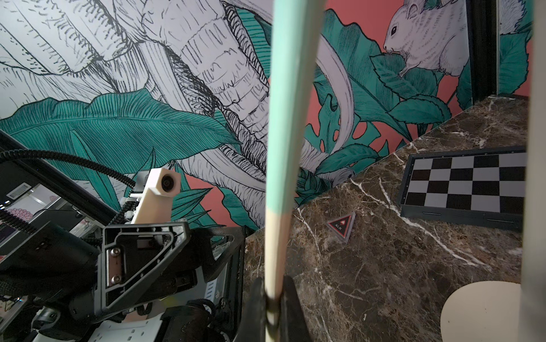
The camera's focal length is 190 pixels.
<question>How far is the small triangular badge at column 341, row 226 from where the picture was taken? (Unit: mm) Answer in JSON.</question>
<answer>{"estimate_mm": 425}</answer>
<question>How far off is the point at column 444, row 148 from whoever took this picture? (Unit: mm) Answer in JSON.</question>
<answer>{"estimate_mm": 410}</answer>
<question>How far away does the point at column 289, row 54 sit from the point where this was shot? (Unit: mm) Answer in JSON.</question>
<answer>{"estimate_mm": 44}</answer>
<question>For this photo, is the point at column 408, row 203 or the point at column 447, row 280 closer to the camera? Answer in JSON.</question>
<answer>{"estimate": "point at column 447, row 280"}</answer>
<question>Along the viewing direction, how far away is the point at column 52, row 15? (Unit: mm) Answer in JSON.</question>
<answer>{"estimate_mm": 349}</answer>
<question>Distance from the small triangular badge at column 341, row 226 to the point at column 447, row 280? (Unit: mm) Answer in JSON.</question>
<answer>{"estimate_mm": 184}</answer>
<question>Taking depth into account, what's the distance between the point at column 444, row 148 and the point at column 52, row 15? (Unit: mm) Answer in JSON.</question>
<answer>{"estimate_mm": 805}</answer>
